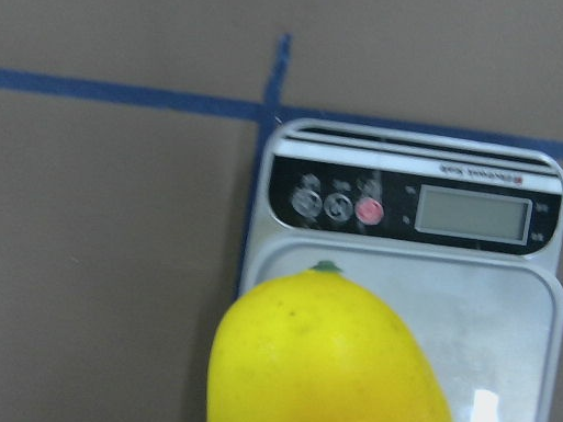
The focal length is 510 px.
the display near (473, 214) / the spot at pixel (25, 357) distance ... 22.2 centimeters
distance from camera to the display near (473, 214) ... 23.3 centimeters
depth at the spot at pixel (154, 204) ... 24.6 centimeters
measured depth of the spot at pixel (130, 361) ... 24.8 centimeters
